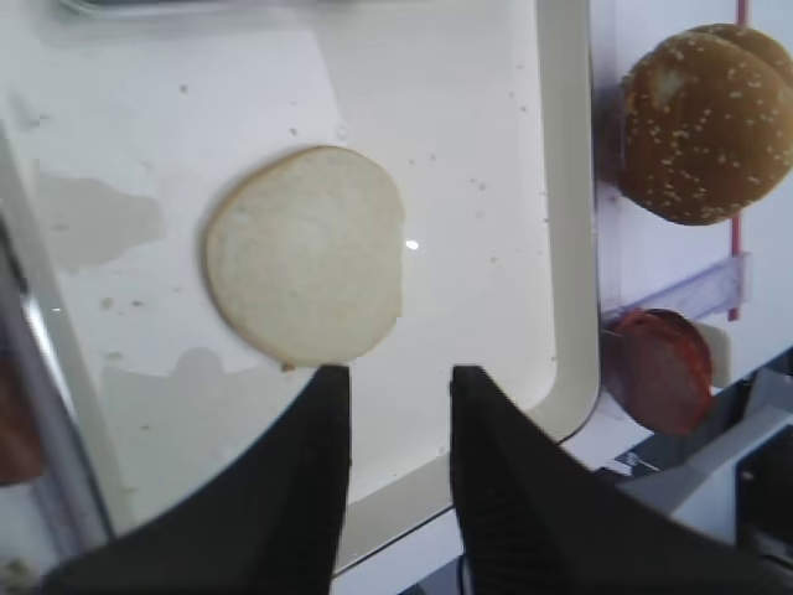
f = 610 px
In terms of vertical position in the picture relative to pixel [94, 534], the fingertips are further up.
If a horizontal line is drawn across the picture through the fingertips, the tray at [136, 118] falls above it.
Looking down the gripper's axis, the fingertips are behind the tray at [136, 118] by 110 millimeters.
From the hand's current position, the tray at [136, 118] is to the left.
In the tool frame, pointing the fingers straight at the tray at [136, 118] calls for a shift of 88 millimeters to the left and 42 millimeters up.
